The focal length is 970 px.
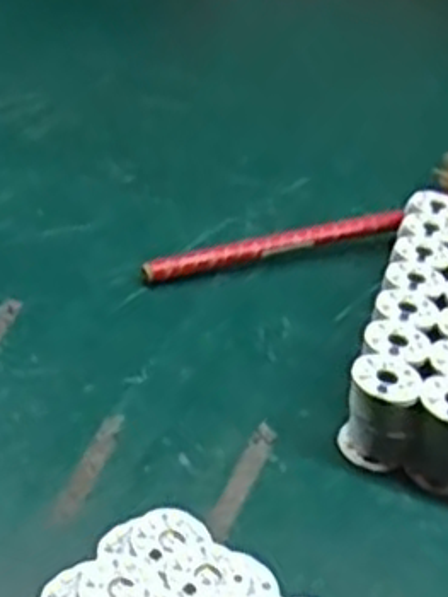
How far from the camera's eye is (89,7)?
990mm

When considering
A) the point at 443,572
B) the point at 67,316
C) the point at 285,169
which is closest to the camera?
the point at 443,572

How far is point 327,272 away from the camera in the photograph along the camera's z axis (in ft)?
1.916

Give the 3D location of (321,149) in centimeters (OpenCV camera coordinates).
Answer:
(7.2, -11.1, 72.1)

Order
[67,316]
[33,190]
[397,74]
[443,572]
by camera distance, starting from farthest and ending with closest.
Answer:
[397,74] → [33,190] → [67,316] → [443,572]

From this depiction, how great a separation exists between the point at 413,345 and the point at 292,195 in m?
0.218

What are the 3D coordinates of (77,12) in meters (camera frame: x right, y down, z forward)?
(-0.152, -0.297, 0.982)

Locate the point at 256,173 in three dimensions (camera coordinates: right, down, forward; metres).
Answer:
(0.022, -0.087, 0.671)

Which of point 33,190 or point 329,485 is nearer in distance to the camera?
point 329,485

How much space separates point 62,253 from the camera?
56.2 centimetres

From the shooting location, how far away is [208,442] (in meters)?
0.451

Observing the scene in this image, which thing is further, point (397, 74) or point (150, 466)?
point (397, 74)

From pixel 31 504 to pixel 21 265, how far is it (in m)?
0.176

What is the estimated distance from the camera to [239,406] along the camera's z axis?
0.473 m

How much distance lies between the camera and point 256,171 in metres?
0.673

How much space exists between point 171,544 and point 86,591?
0.040 m

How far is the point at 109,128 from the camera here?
70.0cm

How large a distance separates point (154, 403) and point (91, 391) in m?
0.031

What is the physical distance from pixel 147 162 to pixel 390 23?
0.446m

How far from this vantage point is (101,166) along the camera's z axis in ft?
2.143

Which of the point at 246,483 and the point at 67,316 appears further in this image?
the point at 67,316

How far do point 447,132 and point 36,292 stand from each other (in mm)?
433

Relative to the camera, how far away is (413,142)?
0.785m
